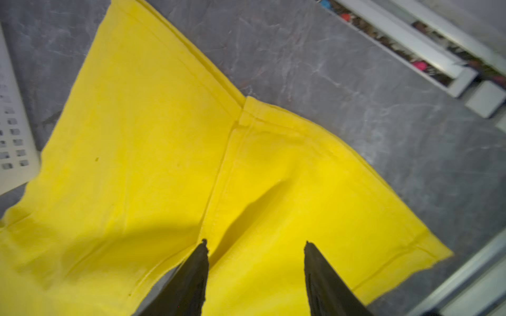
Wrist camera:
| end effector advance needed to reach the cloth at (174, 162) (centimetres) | 9.6 |
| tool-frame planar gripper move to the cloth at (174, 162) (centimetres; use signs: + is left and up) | 8.1, 0.0 |
